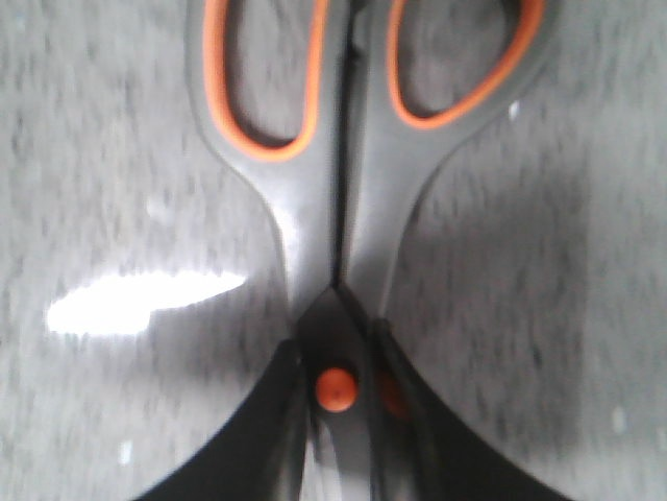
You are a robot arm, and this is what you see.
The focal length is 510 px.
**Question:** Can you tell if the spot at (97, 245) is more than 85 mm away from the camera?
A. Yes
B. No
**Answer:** A. Yes

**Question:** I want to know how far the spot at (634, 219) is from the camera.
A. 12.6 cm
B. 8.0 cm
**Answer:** A. 12.6 cm

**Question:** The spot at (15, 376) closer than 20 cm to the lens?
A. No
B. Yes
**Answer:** B. Yes

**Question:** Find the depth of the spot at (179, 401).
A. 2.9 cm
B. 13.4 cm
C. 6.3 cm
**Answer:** B. 13.4 cm

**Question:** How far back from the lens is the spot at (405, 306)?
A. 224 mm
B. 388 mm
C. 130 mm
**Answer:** C. 130 mm

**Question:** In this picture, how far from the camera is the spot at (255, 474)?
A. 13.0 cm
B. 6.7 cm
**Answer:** B. 6.7 cm

